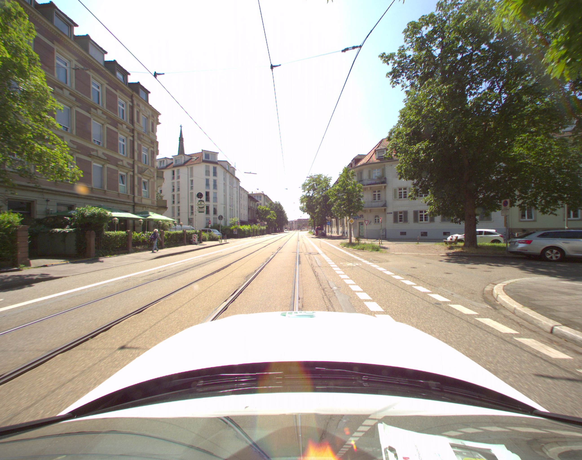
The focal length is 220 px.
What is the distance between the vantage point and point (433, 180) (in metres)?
14.6

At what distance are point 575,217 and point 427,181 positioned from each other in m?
23.6

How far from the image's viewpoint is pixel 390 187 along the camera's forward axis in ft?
103

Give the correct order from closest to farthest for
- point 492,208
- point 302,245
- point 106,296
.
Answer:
point 106,296 < point 492,208 < point 302,245

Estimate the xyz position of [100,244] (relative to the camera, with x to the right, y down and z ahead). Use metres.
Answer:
(-11.06, 0.91, 12.36)

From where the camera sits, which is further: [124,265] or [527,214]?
[527,214]

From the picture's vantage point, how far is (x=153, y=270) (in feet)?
28.9

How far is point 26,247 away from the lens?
29.0 feet

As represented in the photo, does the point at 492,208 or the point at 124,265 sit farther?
the point at 492,208

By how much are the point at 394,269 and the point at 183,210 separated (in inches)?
1890

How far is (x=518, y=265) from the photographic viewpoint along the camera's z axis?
8.75 metres

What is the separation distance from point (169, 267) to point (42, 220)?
41.6 feet

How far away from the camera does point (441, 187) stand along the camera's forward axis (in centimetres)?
1284

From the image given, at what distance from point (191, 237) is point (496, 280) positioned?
2341 cm

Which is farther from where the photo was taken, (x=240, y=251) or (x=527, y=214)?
(x=527, y=214)

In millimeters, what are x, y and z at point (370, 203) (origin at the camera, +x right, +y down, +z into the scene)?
(11392, -3786, 32908)

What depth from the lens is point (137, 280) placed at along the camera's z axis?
7.03 m

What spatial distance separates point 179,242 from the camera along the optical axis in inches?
830

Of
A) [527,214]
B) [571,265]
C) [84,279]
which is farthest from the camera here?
[527,214]

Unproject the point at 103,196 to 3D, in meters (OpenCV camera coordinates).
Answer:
(-16.81, -2.79, 19.07)

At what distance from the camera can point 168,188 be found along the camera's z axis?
160 ft

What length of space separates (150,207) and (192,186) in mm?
22666

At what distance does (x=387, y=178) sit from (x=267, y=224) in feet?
170
